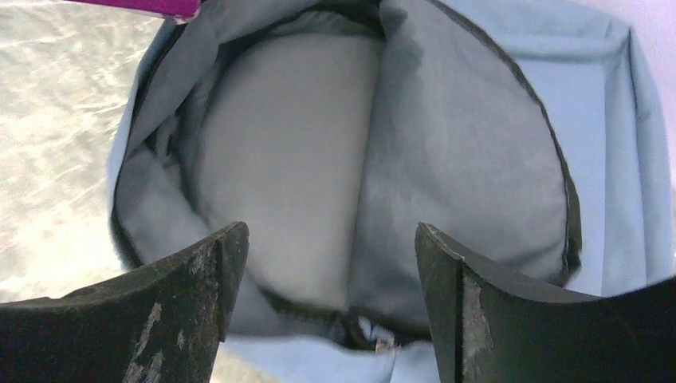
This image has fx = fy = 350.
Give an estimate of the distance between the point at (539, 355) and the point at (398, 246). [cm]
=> 18.3 cm
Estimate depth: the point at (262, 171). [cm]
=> 29.7 cm
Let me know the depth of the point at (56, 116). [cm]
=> 28.3 cm
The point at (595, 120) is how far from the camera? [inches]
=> 10.8 in
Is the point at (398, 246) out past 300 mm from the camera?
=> no
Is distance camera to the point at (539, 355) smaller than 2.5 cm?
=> no
